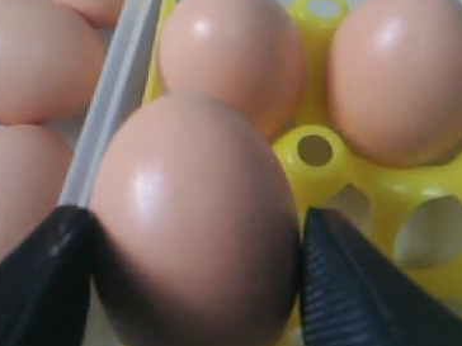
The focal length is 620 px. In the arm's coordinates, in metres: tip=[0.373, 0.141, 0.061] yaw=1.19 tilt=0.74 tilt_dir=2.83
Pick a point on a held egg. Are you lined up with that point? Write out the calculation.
Held egg: pixel (193, 175)
Going straight down, the gripper lands at: (199, 250)
Offset right in the picture ≈ -0.001 m
Offset up in the picture ≈ 0.010 m
Picture right, in the arm's axes = (cos(yaw), sin(yaw)) = (cos(1.19), sin(1.19)) = (0.372, 0.928)
Picture up, in the arm's axes = (-sin(yaw), cos(yaw)) = (-0.928, 0.372)
Move = offset right * picture right + offset up * picture up = -0.001 * (0.372, 0.928) + 0.010 * (-0.928, 0.372) = (-0.010, 0.003) m
Goal = tip + move = (0.373, 0.141) + (-0.010, 0.003) = (0.363, 0.144) m
Length of the move = sqrt((-0.010)^2 + 0.003^2) = 0.010 m
Lined up (within 0.02 m)? 0.010 < 0.02, so yes
